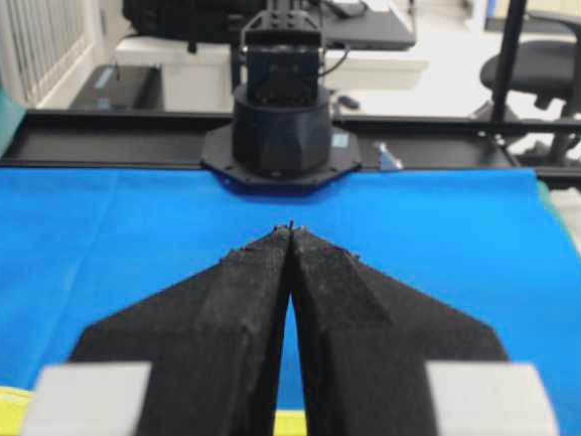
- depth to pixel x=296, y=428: 45.9 cm
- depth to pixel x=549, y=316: 59.3 cm
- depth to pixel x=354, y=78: 131.0 cm
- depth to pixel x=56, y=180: 79.7 cm
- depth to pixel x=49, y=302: 59.5 cm
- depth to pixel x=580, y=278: 64.6 cm
